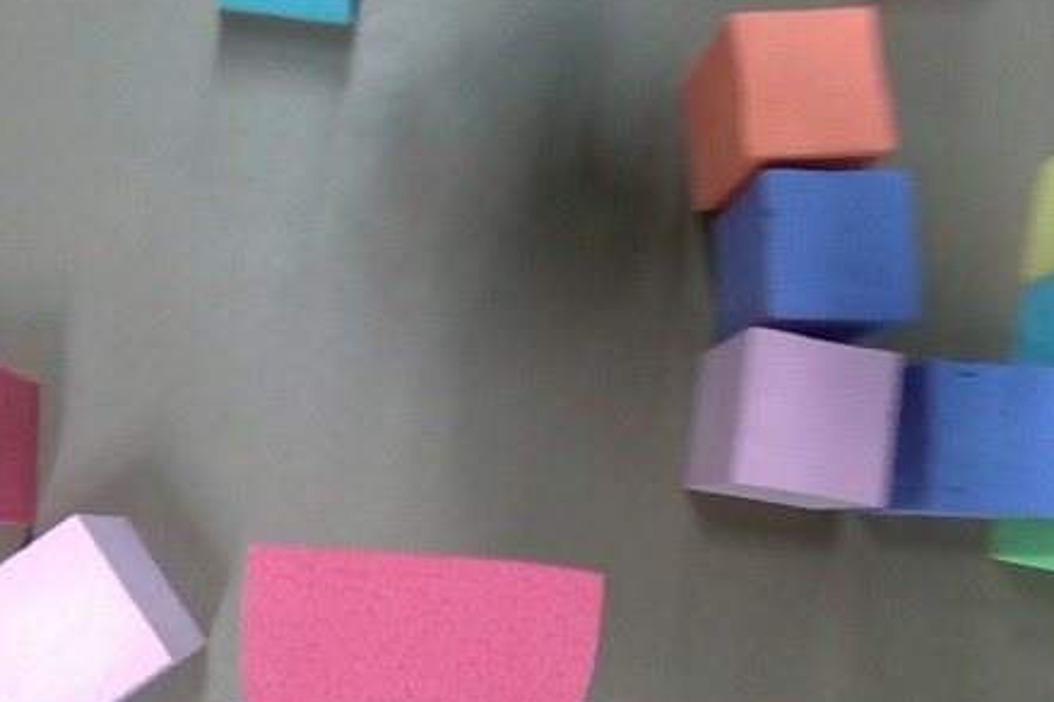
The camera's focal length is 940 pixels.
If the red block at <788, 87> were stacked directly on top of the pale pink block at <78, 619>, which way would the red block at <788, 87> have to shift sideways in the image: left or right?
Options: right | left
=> left
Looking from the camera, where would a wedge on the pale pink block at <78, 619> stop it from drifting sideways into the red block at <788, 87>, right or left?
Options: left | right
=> right
